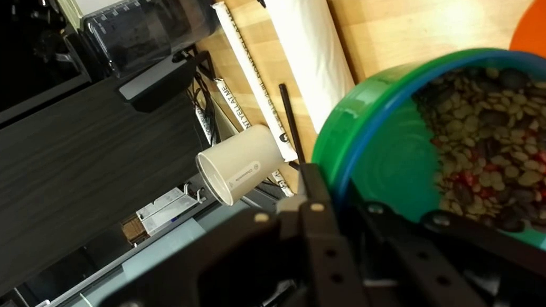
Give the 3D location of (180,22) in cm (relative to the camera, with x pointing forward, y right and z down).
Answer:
(54.3, -13.1, -18.6)

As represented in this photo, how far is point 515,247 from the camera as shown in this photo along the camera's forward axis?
0.110 m

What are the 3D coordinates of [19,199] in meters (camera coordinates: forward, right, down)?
(0.881, -0.591, 0.107)

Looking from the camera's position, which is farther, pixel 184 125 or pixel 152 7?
pixel 184 125

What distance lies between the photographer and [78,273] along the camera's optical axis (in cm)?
359.8

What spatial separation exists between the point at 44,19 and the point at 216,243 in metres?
1.172

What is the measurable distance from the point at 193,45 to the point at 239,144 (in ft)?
0.789

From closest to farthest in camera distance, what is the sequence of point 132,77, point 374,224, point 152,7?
point 374,224
point 152,7
point 132,77

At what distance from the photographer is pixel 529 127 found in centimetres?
17.3

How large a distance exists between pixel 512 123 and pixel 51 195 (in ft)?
3.191

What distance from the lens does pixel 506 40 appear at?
0.862ft

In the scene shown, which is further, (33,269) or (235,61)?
(33,269)

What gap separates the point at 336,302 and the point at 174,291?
0.119 ft

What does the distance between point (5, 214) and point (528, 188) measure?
1.019 metres

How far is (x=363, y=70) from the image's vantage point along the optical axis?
389 millimetres

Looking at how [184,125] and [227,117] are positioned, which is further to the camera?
[184,125]

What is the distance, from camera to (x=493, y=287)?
108mm

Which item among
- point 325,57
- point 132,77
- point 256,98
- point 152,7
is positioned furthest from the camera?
point 132,77

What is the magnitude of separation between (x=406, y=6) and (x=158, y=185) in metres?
0.824

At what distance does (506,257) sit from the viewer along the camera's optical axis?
0.105 meters

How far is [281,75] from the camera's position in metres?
0.526

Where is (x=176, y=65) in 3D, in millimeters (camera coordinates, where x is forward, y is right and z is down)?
(673, -170, -155)

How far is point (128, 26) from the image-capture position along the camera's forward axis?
505mm
